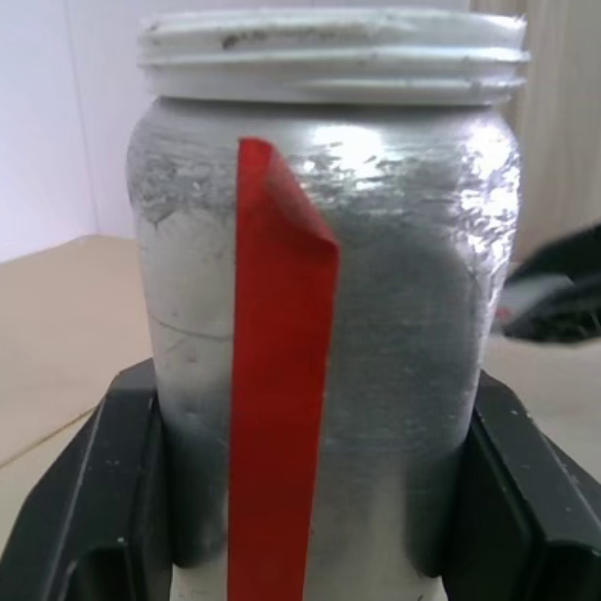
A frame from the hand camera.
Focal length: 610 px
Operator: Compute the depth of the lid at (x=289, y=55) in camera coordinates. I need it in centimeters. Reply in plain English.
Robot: Somewhere near 5.5 centimeters.
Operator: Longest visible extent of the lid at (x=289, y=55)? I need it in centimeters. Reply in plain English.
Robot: Probably 3.9 centimeters.
